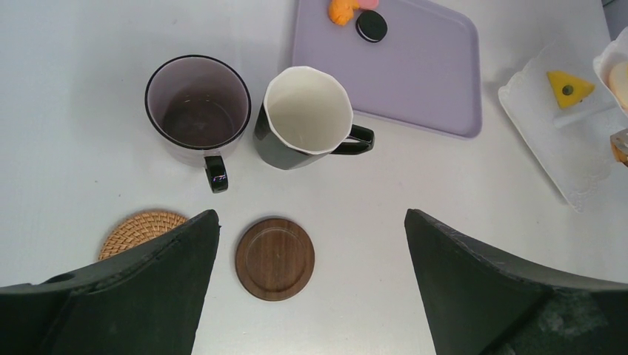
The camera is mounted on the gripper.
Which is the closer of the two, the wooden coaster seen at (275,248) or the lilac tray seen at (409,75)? wooden coaster
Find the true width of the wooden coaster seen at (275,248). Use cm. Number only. 8.8
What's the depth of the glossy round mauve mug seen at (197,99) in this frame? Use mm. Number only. 349
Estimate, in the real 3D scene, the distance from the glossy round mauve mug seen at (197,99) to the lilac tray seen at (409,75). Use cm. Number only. 30.3
